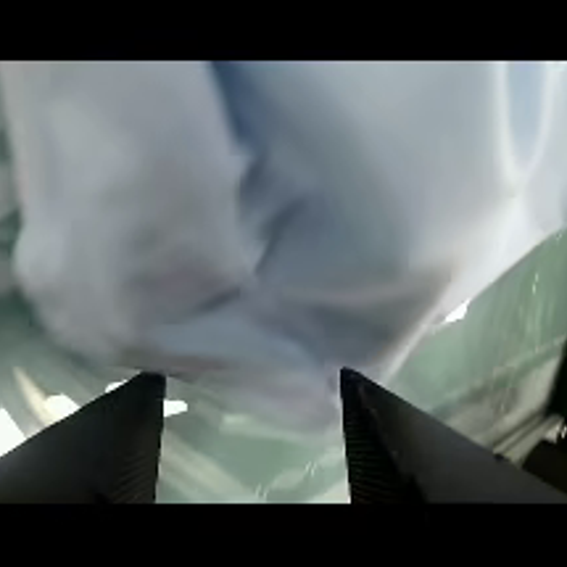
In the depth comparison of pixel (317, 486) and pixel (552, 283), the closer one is pixel (317, 486).
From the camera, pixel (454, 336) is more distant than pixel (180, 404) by 18cm.
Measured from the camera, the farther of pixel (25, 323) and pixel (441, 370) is pixel (441, 370).
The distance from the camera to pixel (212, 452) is 24cm.
